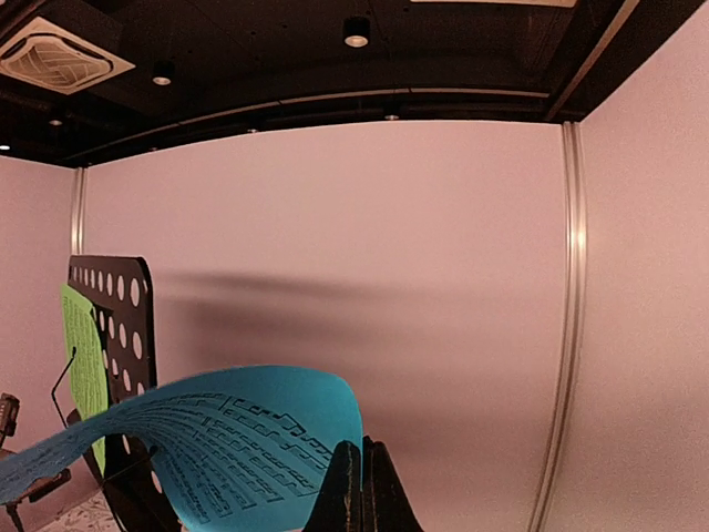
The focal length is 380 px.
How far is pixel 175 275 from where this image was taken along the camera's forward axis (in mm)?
786

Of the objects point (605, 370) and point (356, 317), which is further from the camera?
point (356, 317)

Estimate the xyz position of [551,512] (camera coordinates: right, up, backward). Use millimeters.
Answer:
(386, -492, -565)

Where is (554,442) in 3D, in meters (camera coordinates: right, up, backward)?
(0.378, -0.340, -0.595)

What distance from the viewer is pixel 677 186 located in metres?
0.296

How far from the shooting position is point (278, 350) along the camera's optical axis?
2.398ft

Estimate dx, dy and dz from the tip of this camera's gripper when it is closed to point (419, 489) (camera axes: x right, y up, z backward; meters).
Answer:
(0.128, -0.408, -0.576)

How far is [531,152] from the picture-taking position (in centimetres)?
60.4

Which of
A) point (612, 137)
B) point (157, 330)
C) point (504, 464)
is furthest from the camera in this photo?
point (157, 330)

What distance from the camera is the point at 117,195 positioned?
2.687 ft

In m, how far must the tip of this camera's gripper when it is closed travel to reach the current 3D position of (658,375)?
0.409

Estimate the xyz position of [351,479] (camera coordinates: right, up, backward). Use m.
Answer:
(-0.001, -0.047, -0.073)

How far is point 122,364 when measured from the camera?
0.960ft

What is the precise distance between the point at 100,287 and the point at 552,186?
69.2 cm

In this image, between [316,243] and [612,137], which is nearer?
[612,137]

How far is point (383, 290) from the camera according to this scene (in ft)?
2.220

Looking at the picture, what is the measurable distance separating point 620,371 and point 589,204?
0.288 m

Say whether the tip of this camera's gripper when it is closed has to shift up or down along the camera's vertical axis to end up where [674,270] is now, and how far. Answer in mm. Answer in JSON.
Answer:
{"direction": "up", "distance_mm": 45}

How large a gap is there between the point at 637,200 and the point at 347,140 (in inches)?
19.80

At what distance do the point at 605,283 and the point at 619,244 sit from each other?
0.073 m

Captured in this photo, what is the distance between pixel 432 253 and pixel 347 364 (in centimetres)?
26.0

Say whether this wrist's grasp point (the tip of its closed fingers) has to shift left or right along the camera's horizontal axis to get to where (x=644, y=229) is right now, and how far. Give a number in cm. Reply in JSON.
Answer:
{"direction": "right", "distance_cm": 35.8}

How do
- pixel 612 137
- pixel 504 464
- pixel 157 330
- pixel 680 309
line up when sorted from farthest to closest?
pixel 157 330, pixel 504 464, pixel 612 137, pixel 680 309

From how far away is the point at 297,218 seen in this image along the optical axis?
2.332 ft

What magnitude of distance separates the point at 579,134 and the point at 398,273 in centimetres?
42.2

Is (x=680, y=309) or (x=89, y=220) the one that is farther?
(x=89, y=220)

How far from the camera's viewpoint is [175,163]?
772 millimetres
